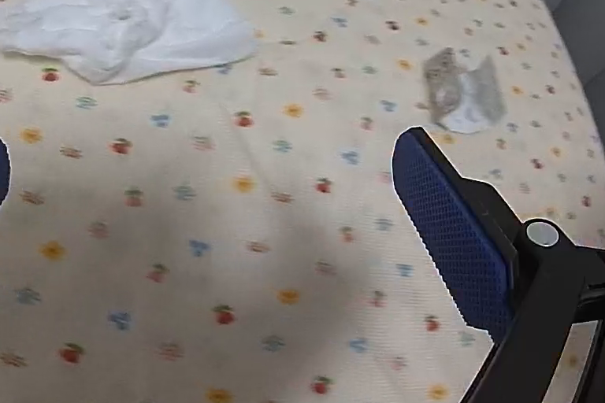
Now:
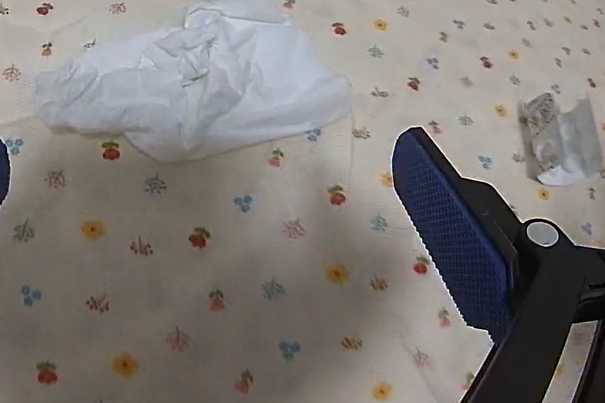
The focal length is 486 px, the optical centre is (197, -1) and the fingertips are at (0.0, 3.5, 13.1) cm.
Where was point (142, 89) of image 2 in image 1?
[76, 18]
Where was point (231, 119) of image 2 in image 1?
[151, 49]
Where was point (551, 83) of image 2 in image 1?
[459, 47]
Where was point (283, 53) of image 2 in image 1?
[199, 1]
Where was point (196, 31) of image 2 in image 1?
out of view
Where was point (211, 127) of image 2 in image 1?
[134, 54]
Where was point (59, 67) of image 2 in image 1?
[11, 7]
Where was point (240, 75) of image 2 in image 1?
[161, 14]
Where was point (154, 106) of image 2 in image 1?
[85, 31]
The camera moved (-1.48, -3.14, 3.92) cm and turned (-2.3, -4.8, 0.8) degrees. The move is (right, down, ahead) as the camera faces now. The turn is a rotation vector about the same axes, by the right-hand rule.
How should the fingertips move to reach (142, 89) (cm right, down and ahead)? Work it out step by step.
Same point in image 1: (76, 18)
Lens distortion: small
With the camera's turn undone = (76, 18) rotated by (2.3, 4.8, -0.8) degrees = (119, 0)
Shift in y = 0 - 89 = -89 px
Pixels from centre = 0 - (-1) = 1 px
Depth = (focal length * move down - pixels from centre * move ahead) / shift = (486 * (-3.14) - 1 * 3.92) / (-89) = (-1526.04 - 3.92) / (-89) = -1529.96 / (-89) = 17.2 cm
Right of the camera = (x - centre x) * depth / focal length = (142 - 197) * 17.2 / 486 = -1.9 cm
Down from the camera = (y - centre y) * depth / focal length = (89 - (-1)) * 17.2 / 486 = 3.2 cm
Offset = (right, down, depth) - fingertips = (-1.9, 3.2, 17.2) - (0.0, 3.5, 13.1) = (-1.9, -0.3, 4.1) cm
Would closing now pinch that exact spot? no
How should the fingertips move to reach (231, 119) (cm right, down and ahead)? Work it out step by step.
Same point in image 1: (151, 49)
Lens distortion: small
With the camera's turn undone = (151, 49) rotated by (2.3, 4.8, -0.8) degrees = (193, 30)
Shift in y = 30 - 119 = -89 px
Pixels from centre = 30 - (-1) = 31 px
Depth = (focal length * move down - pixels from centre * move ahead) / shift = (486 * (-3.14) - 31 * 3.92) / (-89) = (-1526.04 - 121.52) / (-89) = -1647.56 / (-89) = 18.5 cm
Right of the camera = (x - centre x) * depth / focal length = (231 - 197) * 18.5 / 486 = 1.3 cm
Down from the camera = (y - centre y) * depth / focal length = (119 - (-1)) * 18.5 / 486 = 4.6 cm
Offset = (right, down, depth) - fingertips = (1.3, 4.6, 18.5) - (0.0, 3.5, 13.1) = (1.3, 1.1, 5.4) cm
Would closing now pinch that exact spot? no
